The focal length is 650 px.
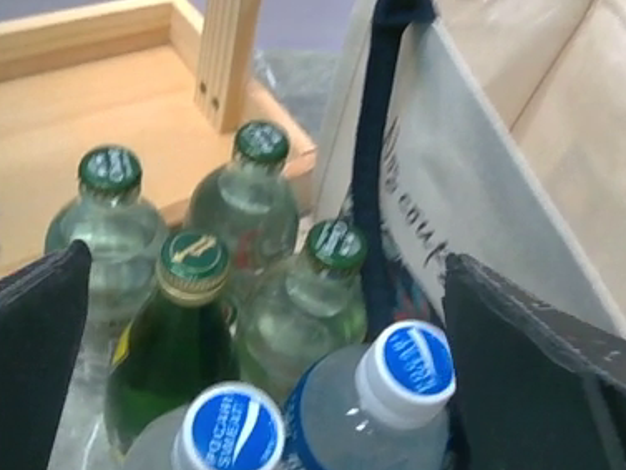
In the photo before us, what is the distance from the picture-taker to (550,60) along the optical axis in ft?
1.263

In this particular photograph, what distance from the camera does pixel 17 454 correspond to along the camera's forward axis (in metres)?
0.111

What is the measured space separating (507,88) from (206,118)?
25.7cm

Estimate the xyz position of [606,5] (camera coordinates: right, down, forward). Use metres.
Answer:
(0.161, -0.126, 0.350)

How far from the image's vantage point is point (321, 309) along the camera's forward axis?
1.010 feet

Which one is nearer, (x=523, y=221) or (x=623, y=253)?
(x=523, y=221)

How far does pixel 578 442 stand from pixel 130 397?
252mm

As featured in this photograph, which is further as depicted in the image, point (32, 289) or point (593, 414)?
point (32, 289)

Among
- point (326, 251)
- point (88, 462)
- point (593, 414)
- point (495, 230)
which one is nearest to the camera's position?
point (593, 414)

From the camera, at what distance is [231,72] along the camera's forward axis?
19.30 inches

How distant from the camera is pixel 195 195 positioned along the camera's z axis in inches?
13.94

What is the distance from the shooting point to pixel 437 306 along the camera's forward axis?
292mm

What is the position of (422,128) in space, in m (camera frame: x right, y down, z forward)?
(0.046, -0.045, 0.271)

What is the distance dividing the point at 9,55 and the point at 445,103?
400 millimetres

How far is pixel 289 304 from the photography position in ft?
1.022

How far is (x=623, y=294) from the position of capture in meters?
0.375

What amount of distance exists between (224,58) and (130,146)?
0.103m

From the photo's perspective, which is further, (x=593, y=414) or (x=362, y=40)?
(x=362, y=40)

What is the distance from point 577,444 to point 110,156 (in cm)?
24.7

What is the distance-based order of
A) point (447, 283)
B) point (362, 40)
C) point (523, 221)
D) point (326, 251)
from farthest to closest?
point (362, 40) → point (326, 251) → point (523, 221) → point (447, 283)

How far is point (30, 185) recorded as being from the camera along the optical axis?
0.464 m

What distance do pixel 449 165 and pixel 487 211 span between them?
28 mm

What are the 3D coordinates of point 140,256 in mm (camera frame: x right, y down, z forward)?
(-83, 10, 313)
